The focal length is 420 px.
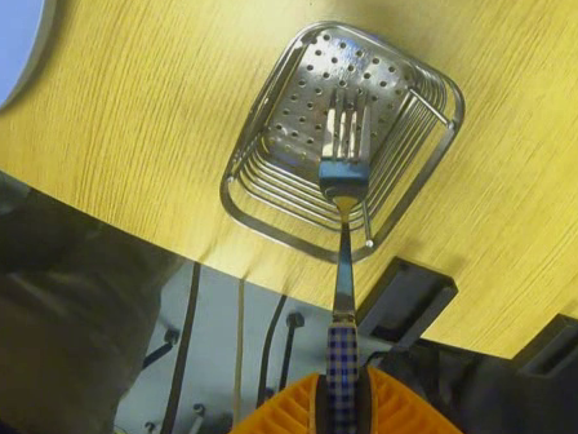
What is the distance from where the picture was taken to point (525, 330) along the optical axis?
334 millimetres

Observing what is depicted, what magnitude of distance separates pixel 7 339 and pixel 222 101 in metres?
0.342

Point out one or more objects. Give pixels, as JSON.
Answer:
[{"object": "blue plate", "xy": [8, 25]}, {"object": "fork", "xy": [345, 167]}, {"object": "wire cutlery holder", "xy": [414, 147]}]

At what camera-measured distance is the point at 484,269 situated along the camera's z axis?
0.303 metres

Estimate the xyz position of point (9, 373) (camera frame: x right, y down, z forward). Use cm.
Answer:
(-27.2, 16.8, 31.1)

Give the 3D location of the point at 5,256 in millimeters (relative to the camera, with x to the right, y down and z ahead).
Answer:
(-390, 62, 482)

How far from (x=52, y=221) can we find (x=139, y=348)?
0.282m

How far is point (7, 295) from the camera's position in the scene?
0.390 m

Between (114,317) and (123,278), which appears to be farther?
(123,278)

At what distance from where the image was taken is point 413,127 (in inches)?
9.70

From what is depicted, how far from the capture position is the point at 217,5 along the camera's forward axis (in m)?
0.229

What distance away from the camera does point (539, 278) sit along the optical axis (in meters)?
0.302

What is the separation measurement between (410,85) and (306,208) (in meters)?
0.118

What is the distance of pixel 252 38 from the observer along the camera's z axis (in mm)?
239

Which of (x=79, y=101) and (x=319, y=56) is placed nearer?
(x=319, y=56)

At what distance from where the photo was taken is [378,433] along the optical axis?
9.8cm

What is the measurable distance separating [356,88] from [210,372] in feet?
4.563

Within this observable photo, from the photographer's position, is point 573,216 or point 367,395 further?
point 573,216
